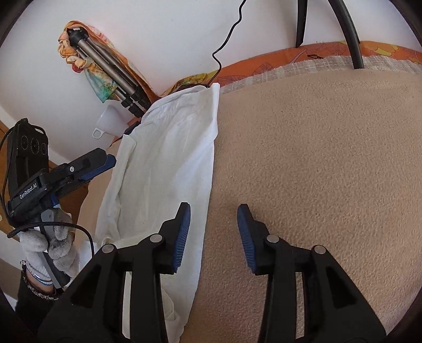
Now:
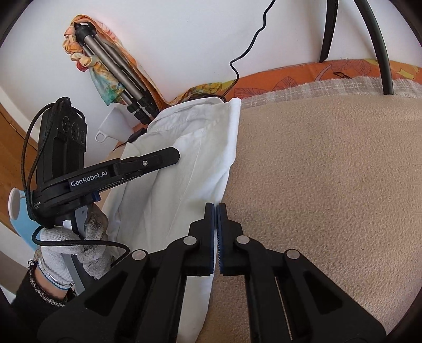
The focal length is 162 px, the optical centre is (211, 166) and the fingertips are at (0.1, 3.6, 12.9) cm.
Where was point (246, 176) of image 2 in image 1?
[227, 146]
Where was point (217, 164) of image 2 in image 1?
[203, 140]
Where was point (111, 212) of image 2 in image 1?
[111, 195]
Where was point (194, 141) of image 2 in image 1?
[185, 124]
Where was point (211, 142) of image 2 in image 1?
[199, 123]
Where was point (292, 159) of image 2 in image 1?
[265, 128]
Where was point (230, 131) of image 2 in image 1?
[212, 112]
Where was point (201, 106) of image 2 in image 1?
[188, 94]
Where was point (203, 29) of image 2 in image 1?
[186, 26]
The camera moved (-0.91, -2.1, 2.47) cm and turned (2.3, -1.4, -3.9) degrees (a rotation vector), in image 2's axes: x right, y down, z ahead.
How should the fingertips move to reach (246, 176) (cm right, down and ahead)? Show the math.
Match in image 1: (227, 146)
Lens distortion: small
With the camera's turn undone = (227, 146) rotated by (-2.3, 1.4, 3.9) degrees = (232, 154)
Parallax in y = 154 - 176 = -22 px
Pixels from centre = 154 - 166 = -12 px
Depth = (focal length × move down - pixels from centre × move ahead) / parallax = (162 × (-2.1) - (-12) × 2.47) / (-22) = (-340.2 - (-29.64)) / (-22) = -310.56 / (-22) = 14.1 cm
Right of the camera = (x - centre x) × depth / focal length = (246 - 211) × 14.1 / 162 = 3.0 cm
Down from the camera = (y - centre y) × depth / focal length = (176 - 166) × 14.1 / 162 = 0.9 cm
Offset = (right, down, depth) - fingertips = (3.0, 0.9, 14.1) - (0.1, 3.6, 12.9) = (2.9, -2.7, 1.2) cm
Between the fingers? no
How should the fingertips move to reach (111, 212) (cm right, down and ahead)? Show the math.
Match in image 1: (111, 195)
Lens distortion: too large to triangulate
Depth by eye ≈ 20.4 cm
Right of the camera ≈ -15.2 cm
Down from the camera ≈ 6.9 cm
Offset = (right, down, depth) - fingertips = (-15.2, 6.9, 20.4) - (0.1, 3.6, 12.9) = (-15.3, 3.3, 7.5) cm
Between the fingers? no
